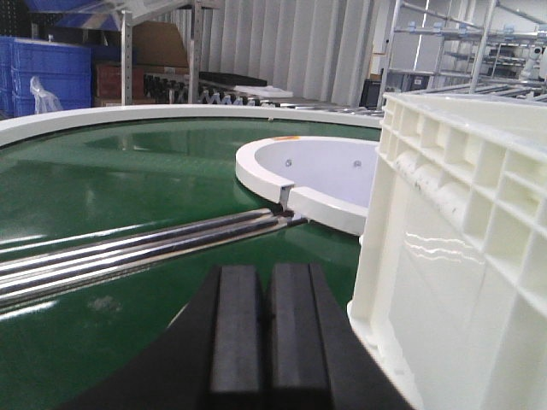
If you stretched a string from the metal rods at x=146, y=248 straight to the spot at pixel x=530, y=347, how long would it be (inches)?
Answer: Approximately 17.7 inches.
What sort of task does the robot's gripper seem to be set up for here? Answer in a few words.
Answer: handling parts on a work surface
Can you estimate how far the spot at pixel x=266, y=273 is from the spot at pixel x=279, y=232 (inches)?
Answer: Roughly 4.6 inches in a straight line.
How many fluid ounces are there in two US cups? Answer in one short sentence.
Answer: Two US cups equal 16 US fluid ounces.
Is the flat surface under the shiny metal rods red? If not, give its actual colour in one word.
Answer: Green
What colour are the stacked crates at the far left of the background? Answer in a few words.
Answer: blue
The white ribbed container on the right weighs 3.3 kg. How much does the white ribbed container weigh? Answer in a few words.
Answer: 3.3 kg
